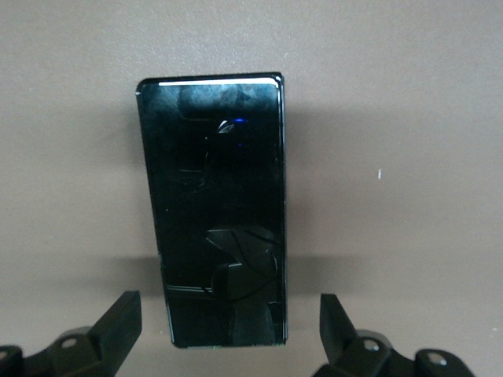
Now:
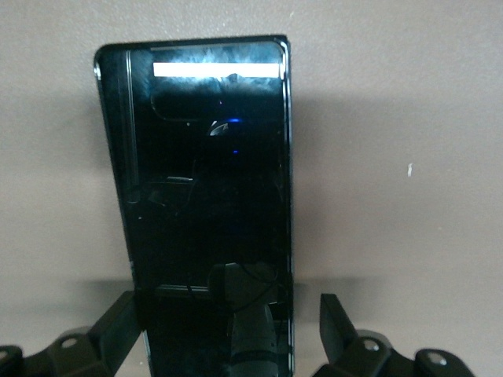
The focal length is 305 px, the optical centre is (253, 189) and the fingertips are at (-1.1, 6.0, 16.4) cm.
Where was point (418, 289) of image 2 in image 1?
[390, 268]
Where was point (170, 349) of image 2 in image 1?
[187, 317]
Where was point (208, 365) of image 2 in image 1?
[217, 330]
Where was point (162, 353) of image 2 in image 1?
[180, 320]
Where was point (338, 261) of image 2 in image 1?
[324, 244]
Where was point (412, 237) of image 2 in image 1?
[383, 227]
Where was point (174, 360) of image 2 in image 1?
[190, 327]
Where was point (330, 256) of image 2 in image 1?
[317, 239]
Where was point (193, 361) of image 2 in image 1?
[205, 327]
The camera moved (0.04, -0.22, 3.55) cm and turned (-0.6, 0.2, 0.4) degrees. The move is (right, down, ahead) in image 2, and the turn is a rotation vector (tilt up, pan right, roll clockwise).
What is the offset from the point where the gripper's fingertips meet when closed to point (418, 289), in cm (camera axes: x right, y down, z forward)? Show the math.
Same point in image 1: (390, 268)
Lens distortion: small
Without the rotation = (390, 268) rotated by (0.6, -0.2, -0.4) degrees = (389, 264)
Disparity in x = 389 - 418 = -29 px
Pixels from centre = 389 - 253 = 136 px
Depth = (focal length * move right - pixels from centre * move ahead) / disparity = (305 * 0.04 - 136 * 3.55) / (-29) = (12.2 - 482.8) / (-29) = -470.6 / (-29) = 16.2 cm
Right of the camera ≈ 8.9 cm
Down from the camera ≈ 5.4 cm
Offset = (right, down, depth) - fingertips = (8.9, 5.4, 16.2) - (-1.1, 6.0, 16.4) = (10.0, -0.6, -0.2) cm
Would the fingertips close on that exact spot? no
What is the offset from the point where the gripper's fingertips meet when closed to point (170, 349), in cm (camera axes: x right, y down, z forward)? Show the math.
Same point in image 1: (187, 317)
Lens distortion: small
Without the rotation = (187, 317) rotated by (0.6, -0.2, -0.4) degrees = (187, 314)
Disparity in y = 314 - 349 = -35 px
Pixels from centre = 314 - 189 = 125 px
Depth = (focal length * move down - pixels from centre * move ahead) / disparity = (305 * (-0.22) - 125 * 3.55) / (-35) = (-67.1 - 443.75) / (-35) = -510.85 / (-35) = 14.6 cm
Right of the camera = (x - centre x) * depth / focal length = (170 - 253) * 14.6 / 305 = -4.0 cm
Down from the camera = (y - centre y) * depth / focal length = (349 - 189) * 14.6 / 305 = 7.7 cm
Offset = (right, down, depth) - fingertips = (-4.0, 7.7, 14.6) - (-1.1, 6.0, 16.4) = (-2.9, 1.7, -1.8) cm
Would the fingertips close on that exact spot? maybe
